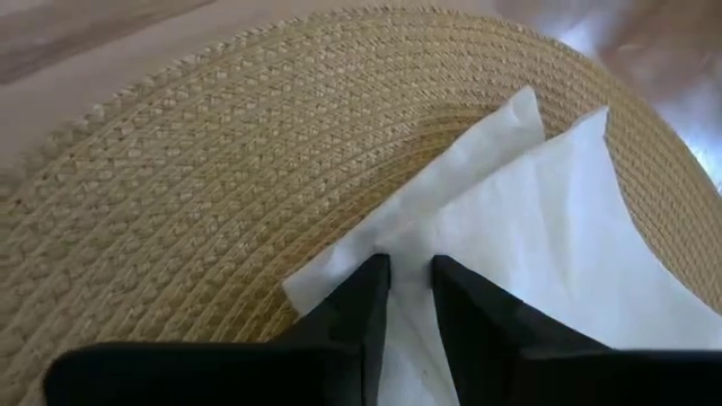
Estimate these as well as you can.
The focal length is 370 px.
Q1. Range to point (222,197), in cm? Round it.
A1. 9 cm

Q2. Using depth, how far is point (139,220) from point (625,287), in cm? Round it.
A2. 17 cm

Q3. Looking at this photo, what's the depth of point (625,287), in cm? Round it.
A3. 14 cm

